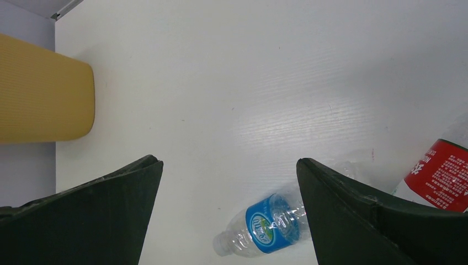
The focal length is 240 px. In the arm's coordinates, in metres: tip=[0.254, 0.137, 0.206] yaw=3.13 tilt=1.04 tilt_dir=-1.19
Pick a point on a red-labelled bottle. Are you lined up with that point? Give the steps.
Red-labelled bottle: at (442, 174)
Where the gripper would land if it went straight down: (311, 151)
Gap right in the image ≈ 0.126 m
Gap up in the image ≈ -0.015 m
Image right, in the arm's axes = (cos(yaw), sin(yaw)) = (cos(3.13), sin(3.13)) = (-1.000, 0.012)
Image up, in the arm's axes = (-sin(yaw), cos(yaw)) = (-0.012, -1.000)
Move = gap right · image right + gap up · image up = 0.126 · (-1.000, 0.012) + (-0.015) · (-0.012, -1.000) = (-0.126, 0.017) m
Goal = tip + move = (0.254, 0.137) + (-0.126, 0.017) = (0.128, 0.154) m
Distance to move = √((-0.126)² + 0.017²) = 0.127 m
Lined up (within 0.02 m)? 0.127 ≥ 0.02, so no
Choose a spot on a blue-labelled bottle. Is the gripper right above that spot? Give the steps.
Blue-labelled bottle: at (264, 227)
Where the gripper would land if it went straight down: (311, 151)
Gap right in the image ≈ -0.040 m
Gap up in the image ≈ -0.090 m
Image right, in the arm's axes = (cos(yaw), sin(yaw)) = (cos(3.13), sin(3.13)) = (-1.000, 0.012)
Image up, in the arm's axes = (-sin(yaw), cos(yaw)) = (-0.012, -1.000)
Move = gap right · image right + gap up · image up = -0.040 · (-1.000, 0.012) + (-0.090) · (-0.012, -1.000) = (0.041, 0.090) m
Goal = tip + move = (0.254, 0.137) + (0.041, 0.090) = (0.295, 0.227) m
Distance to move = √(0.041² + 0.090²) = 0.099 m
Lined up (within 0.02 m)? 0.099 ≥ 0.02, so no
